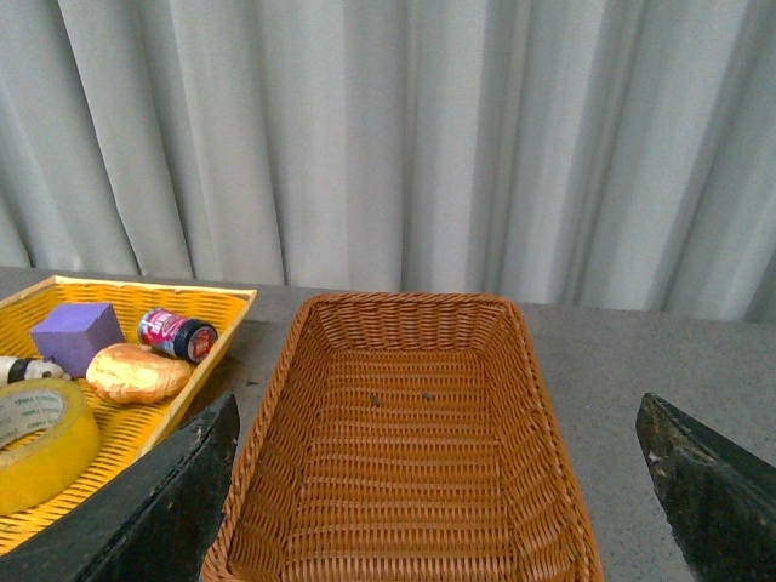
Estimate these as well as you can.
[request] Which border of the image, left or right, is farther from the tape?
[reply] Right
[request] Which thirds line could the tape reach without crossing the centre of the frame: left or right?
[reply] Left
